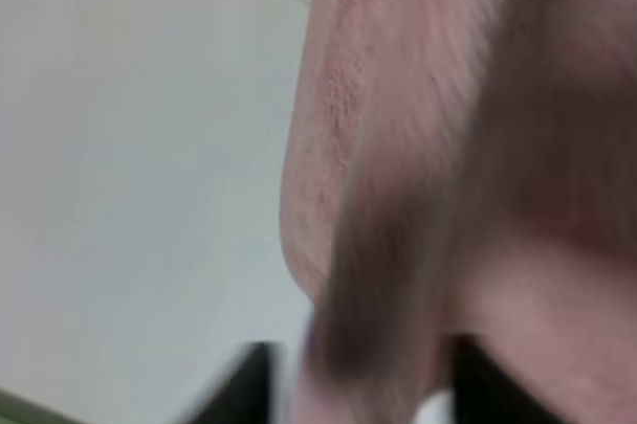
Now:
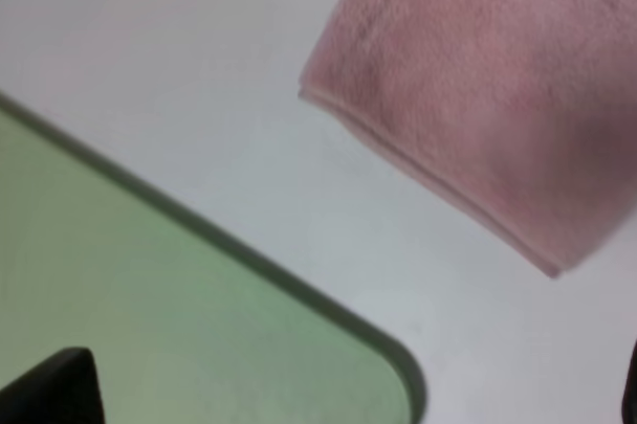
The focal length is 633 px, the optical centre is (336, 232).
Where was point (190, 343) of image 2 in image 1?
out of view
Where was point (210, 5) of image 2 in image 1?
[110, 202]
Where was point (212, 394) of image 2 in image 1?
out of view
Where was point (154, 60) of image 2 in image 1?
[68, 287]
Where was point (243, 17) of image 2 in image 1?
[156, 205]
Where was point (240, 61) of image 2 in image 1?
[171, 261]
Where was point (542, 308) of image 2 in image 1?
out of view
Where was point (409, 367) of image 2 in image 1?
out of view
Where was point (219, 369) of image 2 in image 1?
out of view
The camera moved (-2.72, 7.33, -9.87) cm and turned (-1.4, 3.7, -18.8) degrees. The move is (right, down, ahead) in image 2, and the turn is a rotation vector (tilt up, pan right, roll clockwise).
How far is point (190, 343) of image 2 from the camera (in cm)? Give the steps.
In image 1: out of view, so can't triangulate
Estimated depth ~ 36.6 cm
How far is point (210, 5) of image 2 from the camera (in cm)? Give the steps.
In image 1: (110, 202)
Lens distortion: small
Without the rotation = (110, 202) rotated by (1.4, -3.7, 18.8) degrees = (88, 106)
Disparity in x = 88 - 210 = -122 px
Pixels from centre = 88 - 336 = -248 px
Depth = (focal length * move right - pixels from centre * move ahead) / disparity = (633 * (-2.72) - (-248) * (-9.87)) / (-122) = (-1721.76 - 2447.76) / (-122) = -4169.52 / (-122) = 34.2 cm
